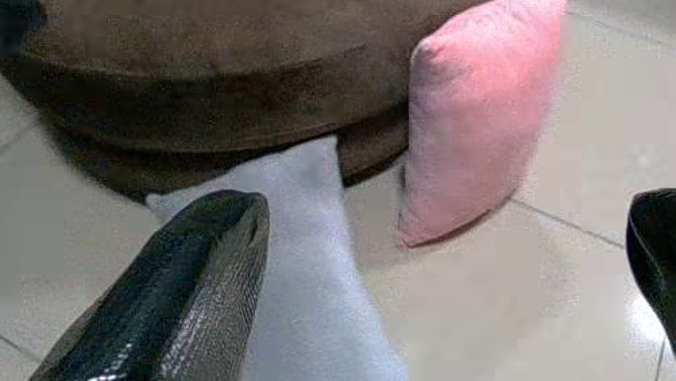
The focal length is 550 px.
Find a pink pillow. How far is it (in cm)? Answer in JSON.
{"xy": [482, 79], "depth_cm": 65.8}
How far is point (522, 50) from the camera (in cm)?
68.8
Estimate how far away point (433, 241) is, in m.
0.889
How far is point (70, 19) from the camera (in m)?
0.637
